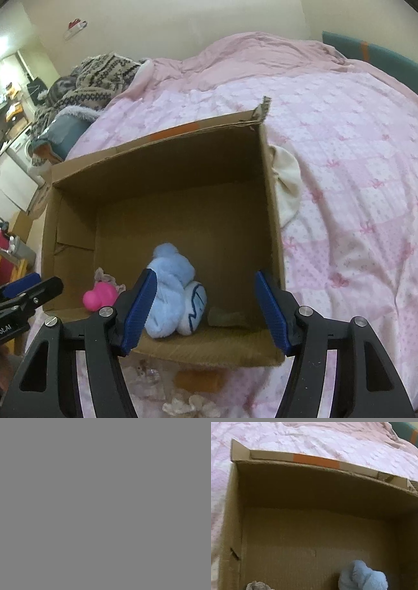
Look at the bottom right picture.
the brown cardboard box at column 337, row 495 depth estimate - 23 cm
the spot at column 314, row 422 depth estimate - 93 cm
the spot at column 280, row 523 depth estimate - 25 cm
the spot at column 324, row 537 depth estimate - 26 cm
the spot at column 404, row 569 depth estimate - 27 cm
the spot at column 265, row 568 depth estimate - 22 cm
